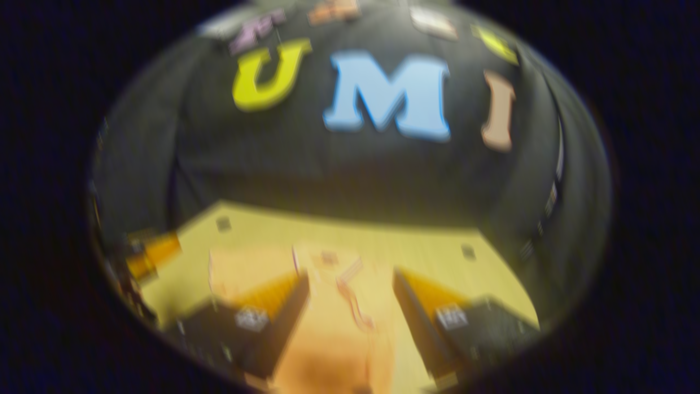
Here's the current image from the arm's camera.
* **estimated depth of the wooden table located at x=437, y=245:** 48.8 cm
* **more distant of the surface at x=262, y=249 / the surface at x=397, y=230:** The surface at x=397, y=230
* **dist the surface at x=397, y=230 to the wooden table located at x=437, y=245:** 14.9 cm
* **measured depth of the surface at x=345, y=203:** 55.4 cm
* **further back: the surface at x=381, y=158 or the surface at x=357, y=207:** The surface at x=357, y=207
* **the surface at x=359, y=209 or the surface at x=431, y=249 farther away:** The surface at x=359, y=209
